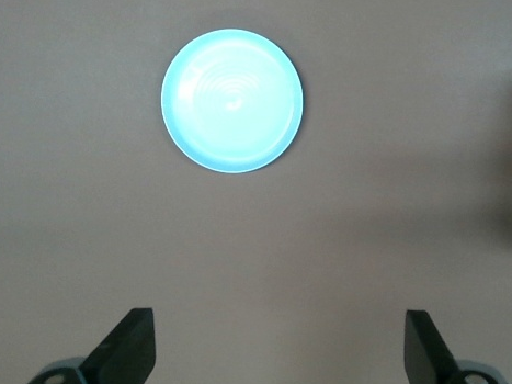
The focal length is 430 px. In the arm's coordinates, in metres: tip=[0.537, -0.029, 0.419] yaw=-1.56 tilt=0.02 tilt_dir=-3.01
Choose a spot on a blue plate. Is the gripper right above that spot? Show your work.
Blue plate: at (230, 91)
Going straight down, the gripper lands at: (298, 186)
Offset right in the picture ≈ -0.087 m
Offset up in the picture ≈ 0.131 m
Picture right, in the arm's axes = (cos(yaw), sin(yaw)) = (cos(-1.56), sin(-1.56)) = (0.011, -1.000)
Picture up, in the arm's axes = (-sin(yaw), cos(yaw)) = (1.000, 0.011)
Move = offset right × picture right + offset up × picture up = -0.087 × (0.011, -1.000) + 0.131 × (1.000, 0.011) = (0.130, 0.088) m
New position = tip + move = (0.537, -0.029) + (0.130, 0.088) = (0.667, 0.059) m
Distance to move = √(0.130² + 0.088²) = 0.157 m
Lined up (within 0.02 m)? 0.157 ≥ 0.02, so no
